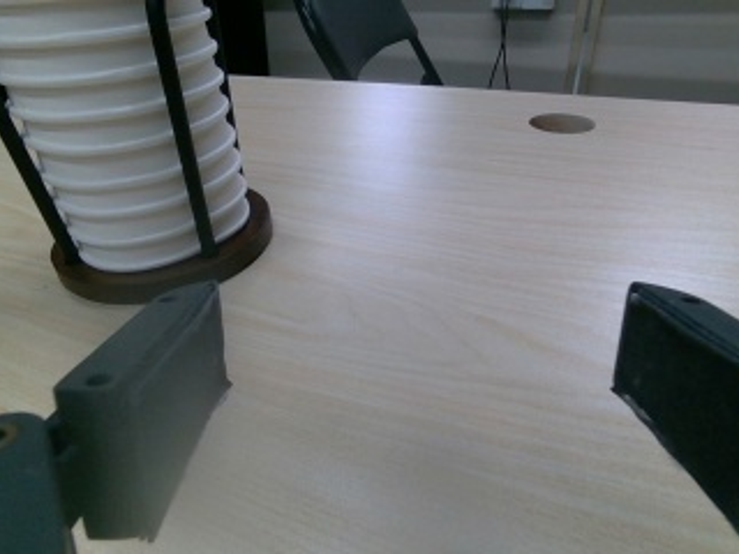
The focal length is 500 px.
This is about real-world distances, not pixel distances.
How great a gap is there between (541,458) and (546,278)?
0.095m

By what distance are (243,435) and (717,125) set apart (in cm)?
39.8

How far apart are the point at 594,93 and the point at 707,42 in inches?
11.18

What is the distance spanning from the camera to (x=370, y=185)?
0.310 metres

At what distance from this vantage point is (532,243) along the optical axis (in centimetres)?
24.4

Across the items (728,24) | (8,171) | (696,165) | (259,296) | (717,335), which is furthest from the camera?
(728,24)

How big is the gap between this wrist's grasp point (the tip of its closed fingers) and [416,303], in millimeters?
98

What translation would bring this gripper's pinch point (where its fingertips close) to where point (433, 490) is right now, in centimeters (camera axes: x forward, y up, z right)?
(2.7, -5.3, 0.7)

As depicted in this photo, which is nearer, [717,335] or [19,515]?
[19,515]

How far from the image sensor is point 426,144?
0.366 m

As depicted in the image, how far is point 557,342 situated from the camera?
0.186m

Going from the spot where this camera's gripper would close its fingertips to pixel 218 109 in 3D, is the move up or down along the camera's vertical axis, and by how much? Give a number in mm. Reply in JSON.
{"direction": "up", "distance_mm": 79}

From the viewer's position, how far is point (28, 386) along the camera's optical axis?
183 millimetres

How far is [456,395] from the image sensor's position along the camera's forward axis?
16.7 cm

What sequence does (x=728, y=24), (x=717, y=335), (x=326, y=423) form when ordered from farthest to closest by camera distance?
1. (x=728, y=24)
2. (x=326, y=423)
3. (x=717, y=335)

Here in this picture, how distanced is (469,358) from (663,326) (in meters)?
0.102

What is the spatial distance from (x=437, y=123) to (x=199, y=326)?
35.4 centimetres

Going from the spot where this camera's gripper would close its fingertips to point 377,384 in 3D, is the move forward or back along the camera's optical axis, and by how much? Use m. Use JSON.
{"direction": "forward", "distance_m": 0.061}

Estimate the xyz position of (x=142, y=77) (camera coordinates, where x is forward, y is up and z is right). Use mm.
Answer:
(185, 74, -84)

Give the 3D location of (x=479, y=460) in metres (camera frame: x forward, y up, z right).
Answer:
(0.146, -0.054, 0.032)

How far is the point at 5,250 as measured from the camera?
269 mm

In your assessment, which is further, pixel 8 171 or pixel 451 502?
pixel 8 171

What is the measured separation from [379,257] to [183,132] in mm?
101

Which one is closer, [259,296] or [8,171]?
[259,296]

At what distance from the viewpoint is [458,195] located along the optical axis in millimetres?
293

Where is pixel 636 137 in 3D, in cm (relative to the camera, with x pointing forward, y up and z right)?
(35.5, 10.0, 19.1)

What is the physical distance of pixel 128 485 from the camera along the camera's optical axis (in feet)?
0.223
